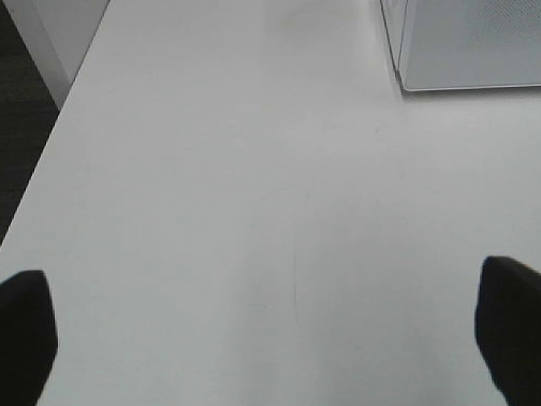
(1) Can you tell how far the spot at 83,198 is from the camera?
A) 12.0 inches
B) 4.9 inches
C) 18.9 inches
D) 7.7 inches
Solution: C) 18.9 inches
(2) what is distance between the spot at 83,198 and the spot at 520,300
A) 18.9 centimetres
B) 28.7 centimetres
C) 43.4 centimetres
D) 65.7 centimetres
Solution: C) 43.4 centimetres
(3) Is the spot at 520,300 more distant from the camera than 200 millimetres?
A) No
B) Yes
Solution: A) No
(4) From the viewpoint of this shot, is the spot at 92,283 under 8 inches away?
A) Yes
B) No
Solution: B) No
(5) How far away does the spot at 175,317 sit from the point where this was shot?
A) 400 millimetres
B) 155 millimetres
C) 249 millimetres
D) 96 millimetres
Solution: A) 400 millimetres
